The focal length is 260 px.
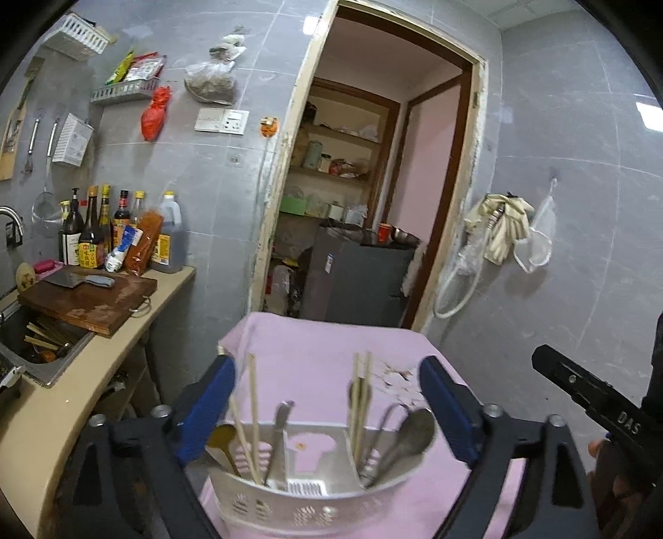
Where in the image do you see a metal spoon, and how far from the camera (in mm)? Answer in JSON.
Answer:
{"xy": [408, 435], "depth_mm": 187}

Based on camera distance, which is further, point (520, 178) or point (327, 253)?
point (327, 253)

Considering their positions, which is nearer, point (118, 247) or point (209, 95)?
point (209, 95)

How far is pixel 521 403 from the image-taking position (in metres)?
0.596

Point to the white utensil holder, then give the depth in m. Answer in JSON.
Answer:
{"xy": [307, 504], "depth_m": 0.140}

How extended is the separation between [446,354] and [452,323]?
0.474 feet

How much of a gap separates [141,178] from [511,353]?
1.406 meters

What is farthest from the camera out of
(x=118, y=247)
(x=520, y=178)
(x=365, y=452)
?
(x=520, y=178)

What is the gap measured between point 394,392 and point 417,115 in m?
1.952

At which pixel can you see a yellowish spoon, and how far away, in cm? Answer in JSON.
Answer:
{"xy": [222, 440], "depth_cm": 15.8}

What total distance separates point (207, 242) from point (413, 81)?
2114mm

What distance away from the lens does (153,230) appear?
618mm

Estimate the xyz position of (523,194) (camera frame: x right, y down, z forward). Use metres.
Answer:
(0.731, -0.352, 0.690)

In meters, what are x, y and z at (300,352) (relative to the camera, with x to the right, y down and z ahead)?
(-0.055, 0.130, 0.511)

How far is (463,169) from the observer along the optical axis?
866 mm

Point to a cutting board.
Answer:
[89, 301]

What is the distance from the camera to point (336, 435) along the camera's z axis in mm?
209

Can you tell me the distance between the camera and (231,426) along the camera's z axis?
0.564 feet

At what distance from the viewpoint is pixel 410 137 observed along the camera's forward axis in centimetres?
164.6

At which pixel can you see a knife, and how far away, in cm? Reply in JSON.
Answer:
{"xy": [279, 440], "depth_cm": 18.8}

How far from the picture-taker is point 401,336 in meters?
0.677

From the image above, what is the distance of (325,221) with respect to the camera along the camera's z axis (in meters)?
2.015
